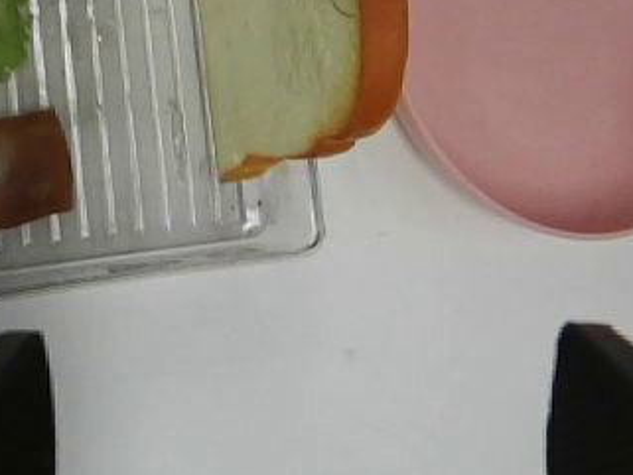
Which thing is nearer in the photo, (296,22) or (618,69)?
(296,22)

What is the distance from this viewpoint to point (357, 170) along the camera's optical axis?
1.421 ft

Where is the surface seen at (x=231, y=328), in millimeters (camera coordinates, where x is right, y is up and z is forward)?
(-35, -37, 410)

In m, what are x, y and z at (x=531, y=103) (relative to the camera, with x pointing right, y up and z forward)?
(0.103, 0.064, 0.464)

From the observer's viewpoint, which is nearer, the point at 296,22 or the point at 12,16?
the point at 296,22

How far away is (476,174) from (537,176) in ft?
0.113

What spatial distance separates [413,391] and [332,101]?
0.179 metres

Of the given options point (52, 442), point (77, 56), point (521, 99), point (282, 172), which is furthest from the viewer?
point (521, 99)

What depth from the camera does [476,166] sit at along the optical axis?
44.7 centimetres

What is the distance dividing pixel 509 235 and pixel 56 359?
21.4cm

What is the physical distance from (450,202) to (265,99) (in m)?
0.134

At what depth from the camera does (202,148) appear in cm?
40.5

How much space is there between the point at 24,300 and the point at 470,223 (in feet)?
0.662

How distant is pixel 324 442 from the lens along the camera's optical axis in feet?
1.394

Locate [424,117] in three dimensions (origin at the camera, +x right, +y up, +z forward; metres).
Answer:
(0.049, 0.055, 0.439)

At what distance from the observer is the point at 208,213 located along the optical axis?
0.406 metres

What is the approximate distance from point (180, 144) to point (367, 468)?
161mm

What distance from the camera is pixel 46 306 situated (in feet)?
1.249

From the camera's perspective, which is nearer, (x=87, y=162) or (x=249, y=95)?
(x=249, y=95)

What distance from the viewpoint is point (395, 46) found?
0.290m

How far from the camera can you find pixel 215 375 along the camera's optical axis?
0.407 m

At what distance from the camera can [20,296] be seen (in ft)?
1.228

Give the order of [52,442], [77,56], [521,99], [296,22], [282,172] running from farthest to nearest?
[521,99] → [282,172] → [77,56] → [296,22] → [52,442]
